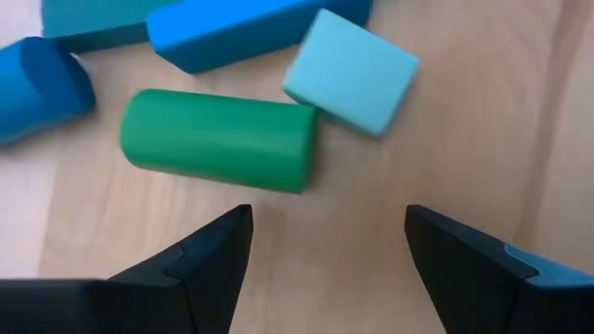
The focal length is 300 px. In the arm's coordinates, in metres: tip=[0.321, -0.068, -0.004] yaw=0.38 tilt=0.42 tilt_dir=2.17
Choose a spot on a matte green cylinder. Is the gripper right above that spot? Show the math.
Matte green cylinder: pixel (218, 139)
Spot straight below the gripper: (327, 221)
Gap right in the picture ≈ -0.033 m
Gap up in the picture ≈ 0.027 m
Picture right, in the arm's axes = (cos(yaw), sin(yaw)) = (cos(0.38), sin(0.38)) = (0.929, 0.371)
Picture up, in the arm's axes = (-sin(yaw), cos(yaw)) = (-0.371, 0.929)
Move = gap right × picture right + gap up × picture up = -0.033 × (0.929, 0.371) + 0.027 × (-0.371, 0.929) = (-0.041, 0.013) m
Goal = tip + move = (0.321, -0.068) + (-0.041, 0.013) = (0.280, -0.055) m
Length of the move = √((-0.041)² + 0.013²) = 0.043 m
Lined up (within 0.02 m)? 0.043 ≥ 0.02, so no
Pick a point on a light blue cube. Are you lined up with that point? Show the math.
Light blue cube: pixel (352, 70)
Spot straight below the gripper: (327, 221)
Gap right in the picture ≈ 0.008 m
Gap up in the picture ≈ 0.051 m
Picture right, in the arm's axes = (cos(yaw), sin(yaw)) = (cos(0.38), sin(0.38)) = (0.929, 0.371)
Picture up, in the arm's axes = (-sin(yaw), cos(yaw)) = (-0.371, 0.929)
Move = gap right × picture right + gap up × picture up = 0.008 × (0.929, 0.371) + 0.051 × (-0.371, 0.929) = (-0.011, 0.050) m
Goal = tip + move = (0.321, -0.068) + (-0.011, 0.050) = (0.310, -0.018) m
Length of the move = √((-0.011)² + 0.050²) = 0.051 m
Lined up (within 0.02 m)? 0.051 ≥ 0.02, so no
